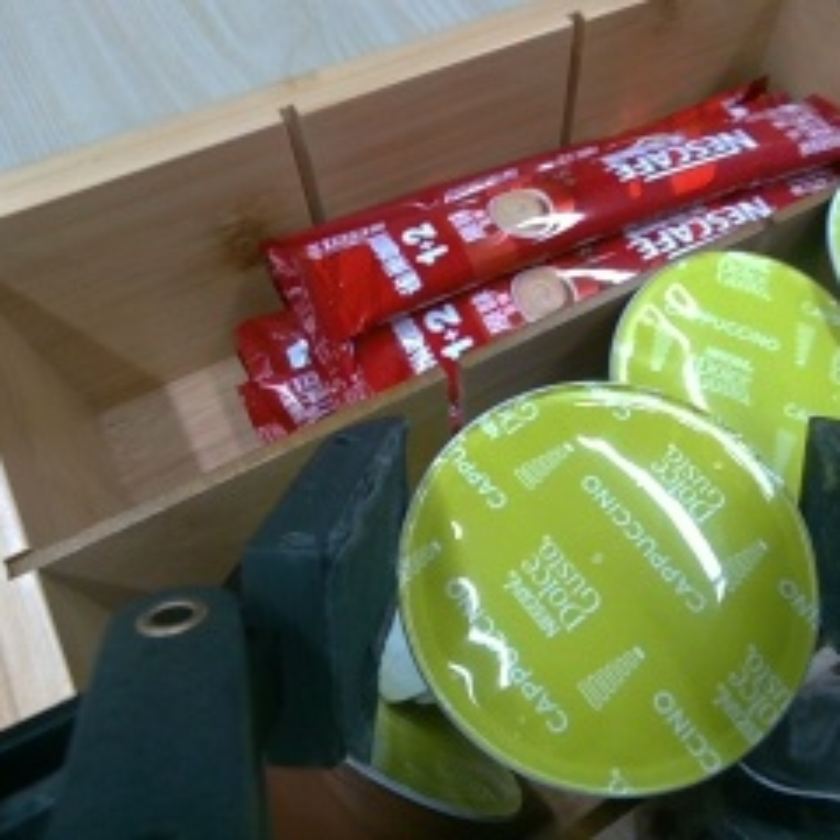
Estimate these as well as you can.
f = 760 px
- Euclidean distance the red sachet at pixel 376,271 to the lid at pixel 607,575: 10 cm
